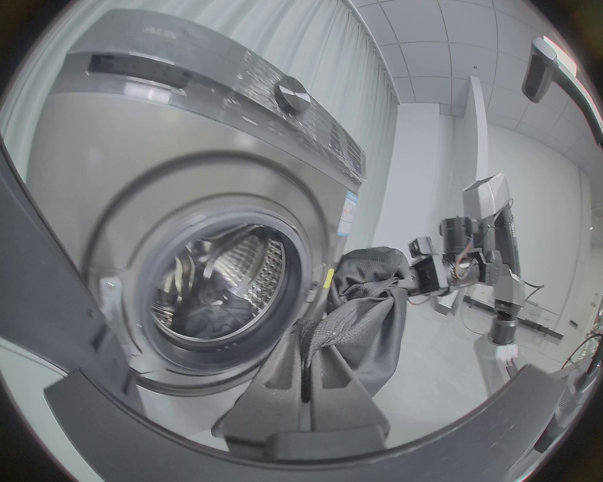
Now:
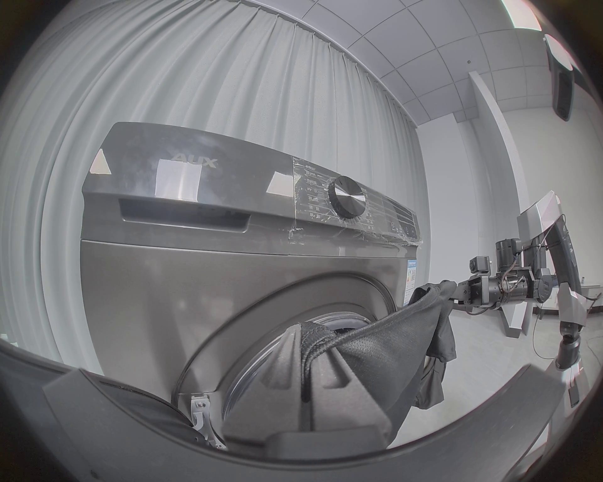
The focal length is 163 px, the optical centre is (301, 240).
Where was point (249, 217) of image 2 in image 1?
[190, 79]
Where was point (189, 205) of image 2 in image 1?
[143, 61]
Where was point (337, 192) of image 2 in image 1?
[283, 88]
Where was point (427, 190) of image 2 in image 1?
[390, 162]
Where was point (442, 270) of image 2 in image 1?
[384, 238]
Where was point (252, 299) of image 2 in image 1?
[173, 155]
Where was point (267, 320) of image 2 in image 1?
[185, 188]
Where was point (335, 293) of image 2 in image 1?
[263, 185]
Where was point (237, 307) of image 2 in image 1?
[157, 160]
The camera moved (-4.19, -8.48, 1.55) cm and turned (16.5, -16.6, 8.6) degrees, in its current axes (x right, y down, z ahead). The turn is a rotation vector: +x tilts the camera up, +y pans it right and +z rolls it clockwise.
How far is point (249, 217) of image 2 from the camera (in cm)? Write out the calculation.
In image 1: (190, 79)
Lens distortion: too large to triangulate
Depth by eye: about 15.0 cm
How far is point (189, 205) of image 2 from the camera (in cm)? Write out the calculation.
In image 1: (143, 61)
Lens distortion: too large to triangulate
Depth by eye: about 12.1 cm
